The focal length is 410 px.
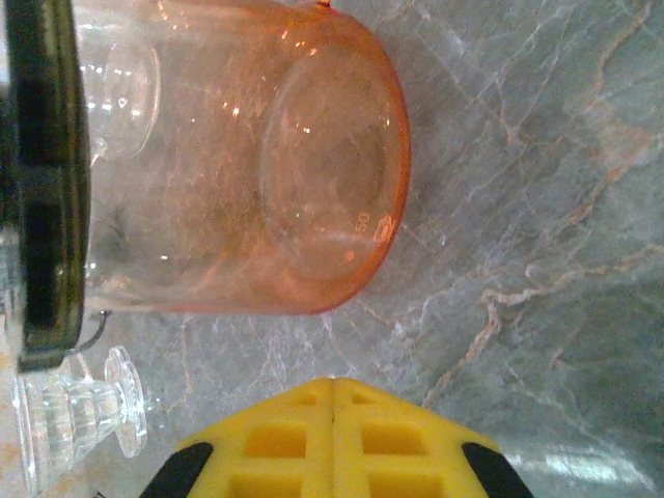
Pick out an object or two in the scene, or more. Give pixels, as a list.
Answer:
- orange glass jug (240,156)

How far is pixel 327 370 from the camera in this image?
0.526 feet

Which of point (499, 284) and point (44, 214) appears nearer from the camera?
point (44, 214)

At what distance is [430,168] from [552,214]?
0.037 m

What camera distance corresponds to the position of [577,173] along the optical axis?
0.295ft

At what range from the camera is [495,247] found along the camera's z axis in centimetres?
10.5

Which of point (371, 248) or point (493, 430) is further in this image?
point (371, 248)

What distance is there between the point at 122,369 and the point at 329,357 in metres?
0.299

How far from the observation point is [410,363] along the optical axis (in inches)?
5.07

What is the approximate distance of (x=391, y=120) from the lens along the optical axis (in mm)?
123

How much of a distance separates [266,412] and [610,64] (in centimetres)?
9.8

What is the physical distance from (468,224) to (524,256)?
1.7 centimetres

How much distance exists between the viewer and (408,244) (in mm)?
126

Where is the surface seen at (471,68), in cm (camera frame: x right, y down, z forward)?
(3.6, -4.7, 10.6)

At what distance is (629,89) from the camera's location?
0.082 meters

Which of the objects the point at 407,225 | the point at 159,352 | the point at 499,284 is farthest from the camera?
the point at 159,352

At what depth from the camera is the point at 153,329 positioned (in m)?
0.317

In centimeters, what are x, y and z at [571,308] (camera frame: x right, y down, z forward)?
(5.4, 1.5, 9.3)
